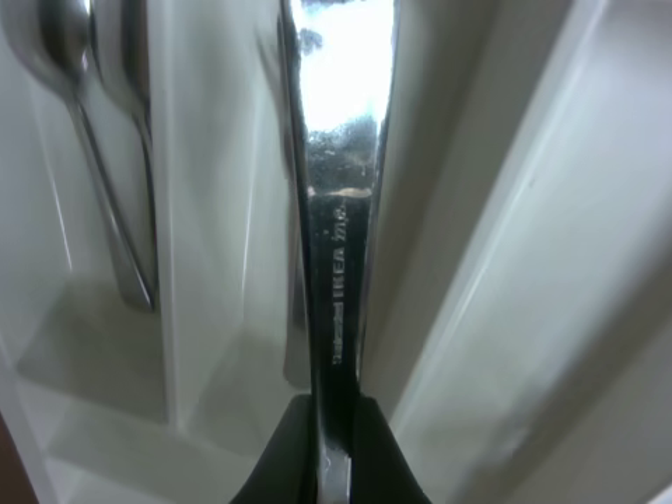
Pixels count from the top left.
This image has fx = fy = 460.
1. Identify the one closer to the camera: the spoons @ column 74, row 84 or pixel column 514, row 434.
1. the spoons @ column 74, row 84
2. pixel column 514, row 434
1
2. What depth does the camera see pixel column 51, row 269 at?
1. 19.5 inches
2. 13.8 inches
3. 9.7 inches
3
3. Camera distance of pixel column 601, row 464?
1. 8.1 inches
2. 5.2 inches
1
4. Less than 10 inches between the lens and pixel column 655, row 277?
1. Yes
2. No
1
5. Does the camera see pixel column 30, row 219 from a shorter distance than pixel column 615, row 161?
1. No
2. Yes
1
6. how far away is the spoons @ column 74, row 84 from pixel column 51, row 269
1. 12.6 inches
2. 21.2 inches
3. 7.5 inches
4. 4.4 inches
4
7. distance camera pixel column 651, row 146
1. 5.9 inches
2. 3.1 inches
3. 11.2 inches
1
